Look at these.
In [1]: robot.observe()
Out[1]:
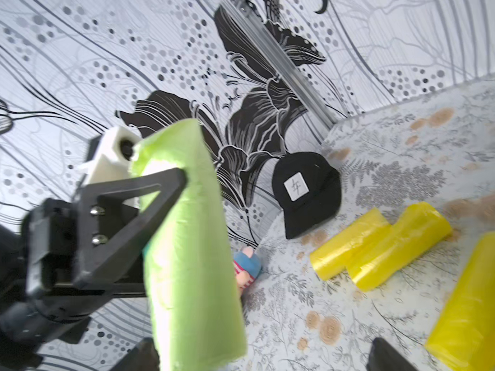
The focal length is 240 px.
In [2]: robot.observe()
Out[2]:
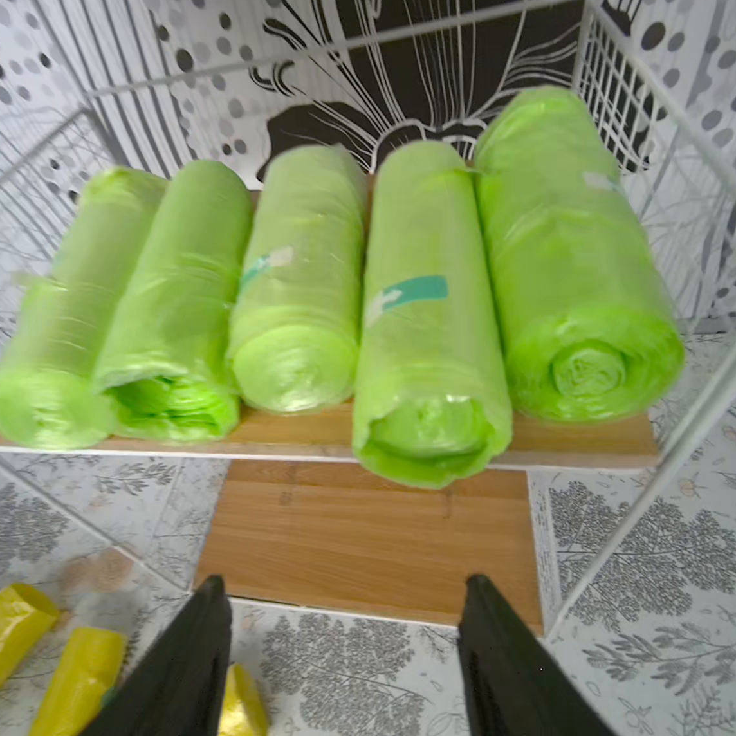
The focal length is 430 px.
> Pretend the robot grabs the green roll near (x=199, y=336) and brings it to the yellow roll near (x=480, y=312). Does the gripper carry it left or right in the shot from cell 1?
Right.
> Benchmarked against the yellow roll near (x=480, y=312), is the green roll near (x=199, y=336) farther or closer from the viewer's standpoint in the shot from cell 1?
Closer.
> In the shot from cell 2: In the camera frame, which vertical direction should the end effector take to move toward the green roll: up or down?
Up.
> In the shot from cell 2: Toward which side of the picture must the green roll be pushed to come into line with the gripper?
Left.
